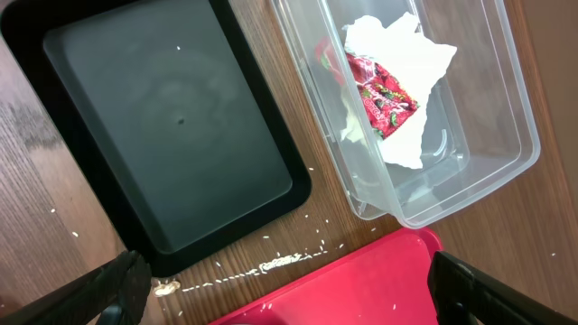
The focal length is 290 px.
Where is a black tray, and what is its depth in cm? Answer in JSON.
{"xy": [195, 171], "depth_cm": 31.6}
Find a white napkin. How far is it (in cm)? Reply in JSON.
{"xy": [396, 46], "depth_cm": 33.3}
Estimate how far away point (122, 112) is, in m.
0.296
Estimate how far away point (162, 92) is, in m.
0.305
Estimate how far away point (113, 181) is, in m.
0.294
